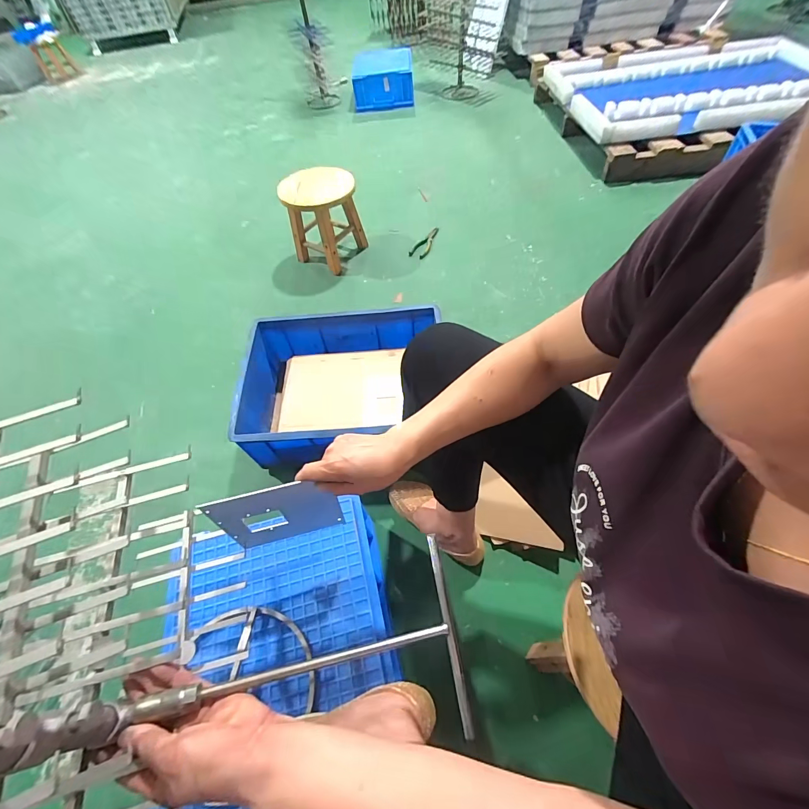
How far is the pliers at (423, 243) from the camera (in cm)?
148.4
